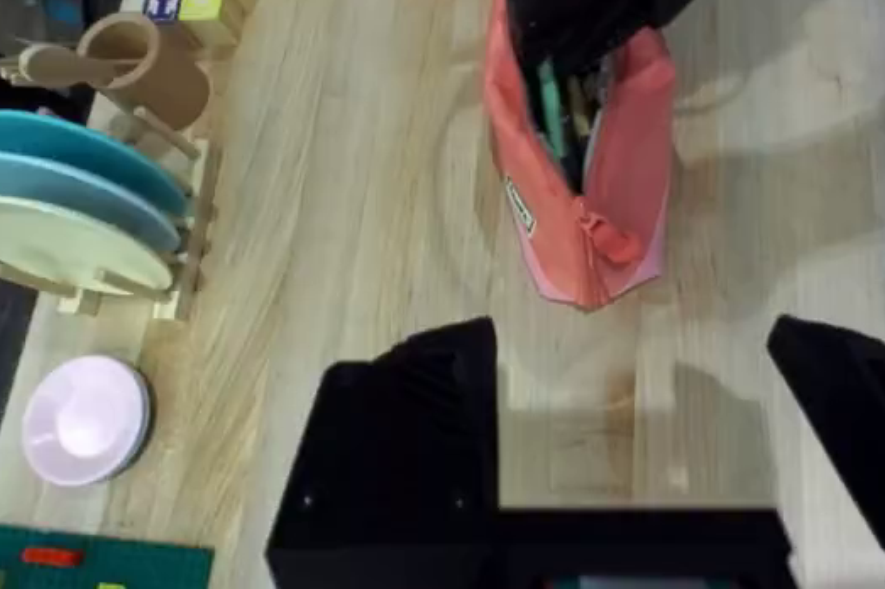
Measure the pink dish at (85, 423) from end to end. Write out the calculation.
True size ≈ 7.9 cm
Endpoints: (87, 356), (87, 484)
Size in the image = 484 − 356 = 128 px
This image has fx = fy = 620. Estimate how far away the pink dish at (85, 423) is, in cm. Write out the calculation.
Depth = focal length × true size / size in the image = 620 × 7.9 / 128 = 38.3 cm
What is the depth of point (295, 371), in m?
0.390
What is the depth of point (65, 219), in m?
0.318
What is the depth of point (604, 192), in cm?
30.1
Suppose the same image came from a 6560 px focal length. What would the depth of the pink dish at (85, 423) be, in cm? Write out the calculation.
Depth = focal length × true size / size in the image = 6560 × 7.9 / 128 = 404.9 cm
